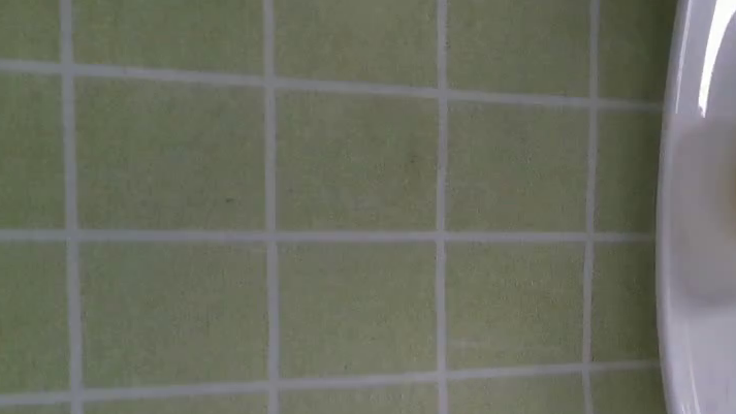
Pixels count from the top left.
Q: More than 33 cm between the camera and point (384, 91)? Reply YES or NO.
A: NO
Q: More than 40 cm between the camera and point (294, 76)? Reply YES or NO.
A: NO
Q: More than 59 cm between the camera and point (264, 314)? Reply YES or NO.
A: NO
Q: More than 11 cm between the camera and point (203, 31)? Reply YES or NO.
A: YES
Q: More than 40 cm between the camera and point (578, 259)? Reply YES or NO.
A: NO
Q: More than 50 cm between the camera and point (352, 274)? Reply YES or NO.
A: NO
